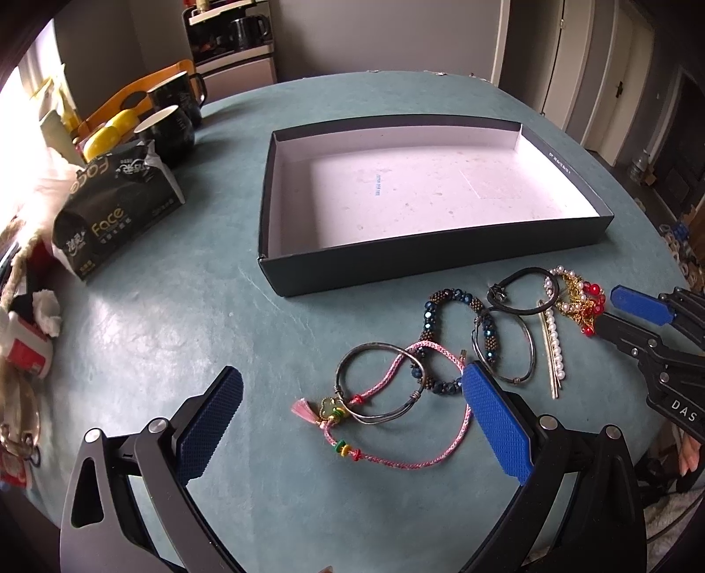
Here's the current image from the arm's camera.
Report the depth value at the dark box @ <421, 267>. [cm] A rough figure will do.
Seen from the camera, the dark box @ <421, 267> lies at a depth of 17 centimetres.

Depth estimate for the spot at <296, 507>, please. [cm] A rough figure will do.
Measured from the camera, the spot at <296, 507> is 11 centimetres away.

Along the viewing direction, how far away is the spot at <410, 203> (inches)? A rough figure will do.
The spot at <410, 203> appears at a camera distance of 8 inches.

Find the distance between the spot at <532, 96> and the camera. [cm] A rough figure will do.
The spot at <532, 96> appears at a camera distance of 152 centimetres.

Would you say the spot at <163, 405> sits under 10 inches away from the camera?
yes

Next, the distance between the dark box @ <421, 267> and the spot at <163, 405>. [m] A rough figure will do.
distance from the dark box @ <421, 267> to the spot at <163, 405> is roughly 0.19 metres

